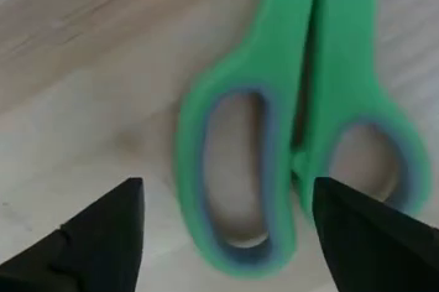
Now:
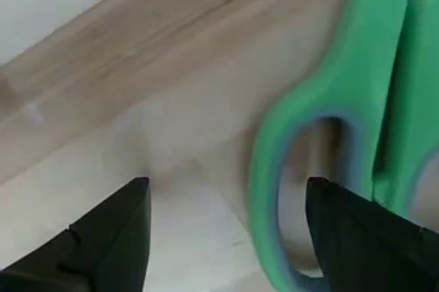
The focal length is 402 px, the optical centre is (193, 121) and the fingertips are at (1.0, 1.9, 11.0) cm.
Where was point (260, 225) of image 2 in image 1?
[188, 198]
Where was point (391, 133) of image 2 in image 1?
[307, 110]
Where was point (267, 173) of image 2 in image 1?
[192, 147]
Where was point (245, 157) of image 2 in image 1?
[172, 131]
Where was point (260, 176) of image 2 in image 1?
[185, 149]
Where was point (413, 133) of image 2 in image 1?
[324, 107]
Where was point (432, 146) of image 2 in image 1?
[343, 120]
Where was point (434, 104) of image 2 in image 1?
[342, 80]
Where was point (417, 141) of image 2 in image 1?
[328, 115]
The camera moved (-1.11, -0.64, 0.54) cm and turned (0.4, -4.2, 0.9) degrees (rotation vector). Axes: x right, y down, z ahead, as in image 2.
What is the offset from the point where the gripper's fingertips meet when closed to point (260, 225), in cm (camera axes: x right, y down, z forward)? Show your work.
Match in image 1: (188, 198)
Lens distortion: small
With the camera's turn undone = (188, 198) rotated by (-0.4, 4.2, -0.9) degrees = (219, 201)
Parallax in x = 219 - 260 = -41 px
Pixels from centre = 219 - 193 = 26 px
Depth = (focal length · move right - pixels from centre · move ahead) / parallax = (402 · (-1.11) - 26 · 0.54) / (-41) = (-446.22 - 14.04) / (-41) = -460.26 / (-41) = 11.2 cm
Right of the camera = (x - centre x) · depth / focal length = (260 - 193) · 11.2 / 402 = 1.9 cm
Down from the camera = (y - centre y) · depth / focal length = (225 - 121) · 11.2 / 402 = 2.9 cm
Offset = (right, down, depth) - fingertips = (1.9, 2.9, 11.2) - (1.0, 1.9, 11.0) = (0.9, 1.0, 0.2) cm
Between the fingers? maybe
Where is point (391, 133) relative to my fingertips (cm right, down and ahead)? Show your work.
Match in image 1: (307, 110)
Lens distortion: small
With the camera's turn undone = (307, 110) rotated by (-0.4, 4.2, -0.9) degrees = (339, 111)
Parallax in x = 339 - 391 = -52 px
Pixels from centre = 339 - 193 = 146 px
Depth = (focal length · move right - pixels from centre · move ahead) / parallax = (402 · (-1.11) - 146 · 0.54) / (-52) = (-446.22 - 78.84) / (-52) = -525.06 / (-52) = 10.1 cm
Right of the camera = (x - centre x) · depth / focal length = (391 - 193) · 10.1 / 402 = 5.0 cm
Down from the camera = (y - centre y) · depth / focal length = (133 - 121) · 10.1 / 402 = 0.3 cm
Offset = (right, down, depth) - fingertips = (5.0, 0.3, 10.1) - (1.0, 1.9, 11.0) = (4.0, -1.6, -0.9) cm
Between the fingers? maybe
